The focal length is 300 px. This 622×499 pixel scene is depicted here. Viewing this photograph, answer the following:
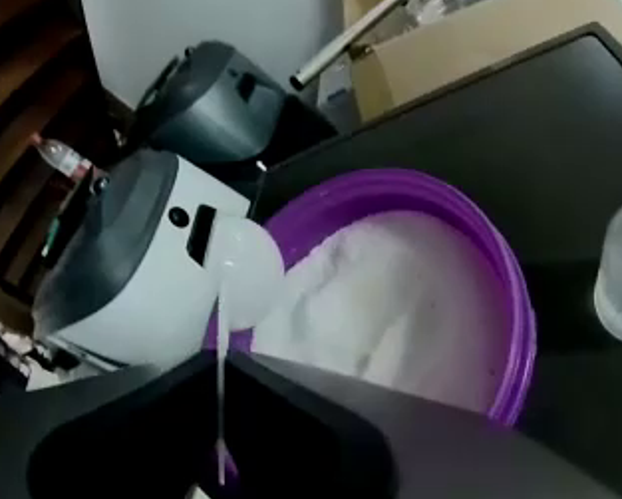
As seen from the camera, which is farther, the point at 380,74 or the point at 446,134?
the point at 380,74

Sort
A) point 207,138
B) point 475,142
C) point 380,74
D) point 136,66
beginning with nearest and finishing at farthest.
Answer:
point 475,142 → point 380,74 → point 207,138 → point 136,66

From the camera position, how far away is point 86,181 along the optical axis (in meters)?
0.494

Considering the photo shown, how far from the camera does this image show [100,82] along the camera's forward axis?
1253 mm

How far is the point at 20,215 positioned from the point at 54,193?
0.224 meters

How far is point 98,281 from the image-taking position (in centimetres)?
47.1

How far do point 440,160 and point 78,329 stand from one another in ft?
2.316

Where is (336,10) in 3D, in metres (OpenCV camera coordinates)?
(0.157, -0.949, 1.026)

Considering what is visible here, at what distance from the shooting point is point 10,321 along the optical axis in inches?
39.54

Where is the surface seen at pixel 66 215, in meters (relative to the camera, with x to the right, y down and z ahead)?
(-0.501, -0.059, 0.488)

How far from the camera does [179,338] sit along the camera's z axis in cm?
60.7

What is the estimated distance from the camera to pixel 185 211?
2.023 ft

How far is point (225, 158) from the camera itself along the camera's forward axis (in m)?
1.045

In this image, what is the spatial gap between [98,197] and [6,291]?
1.159 meters

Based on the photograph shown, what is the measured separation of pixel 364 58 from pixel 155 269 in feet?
1.989

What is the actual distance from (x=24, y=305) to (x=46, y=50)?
49.46 inches

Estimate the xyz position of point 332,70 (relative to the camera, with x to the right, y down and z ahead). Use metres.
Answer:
(0.107, -0.648, 1.012)

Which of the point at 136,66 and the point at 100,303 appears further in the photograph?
the point at 136,66

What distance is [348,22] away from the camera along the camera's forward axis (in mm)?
621

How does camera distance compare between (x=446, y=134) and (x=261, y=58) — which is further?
(x=261, y=58)

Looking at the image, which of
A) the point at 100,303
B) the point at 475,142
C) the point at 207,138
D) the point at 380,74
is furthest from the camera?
the point at 207,138

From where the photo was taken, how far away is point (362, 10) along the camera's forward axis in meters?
0.667

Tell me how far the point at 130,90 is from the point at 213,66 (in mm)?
852
